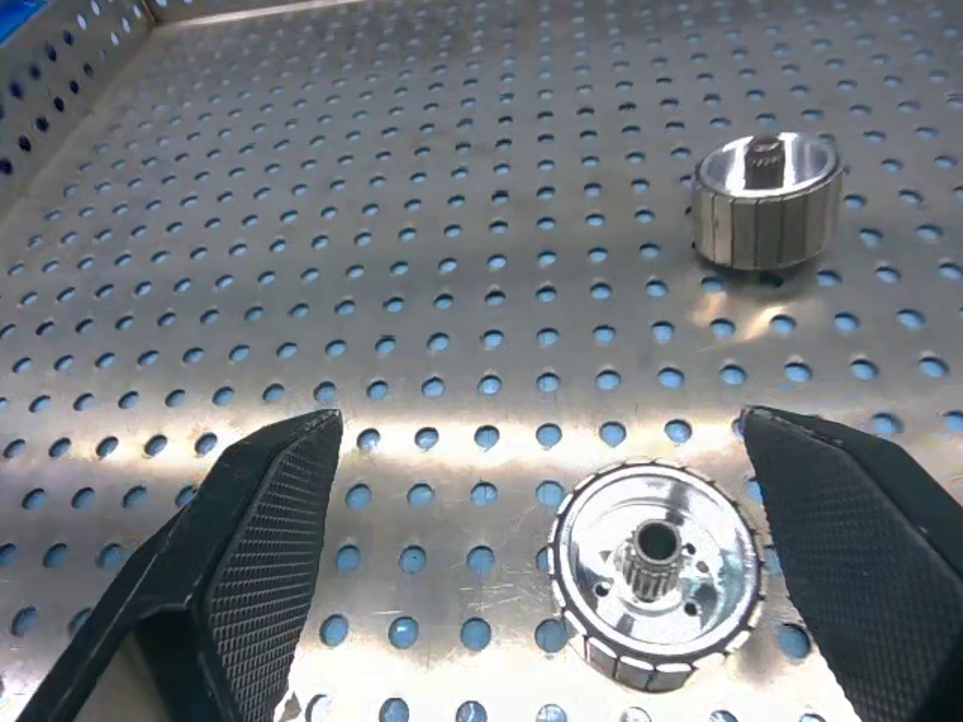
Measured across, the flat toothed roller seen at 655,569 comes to 0.04 meters.
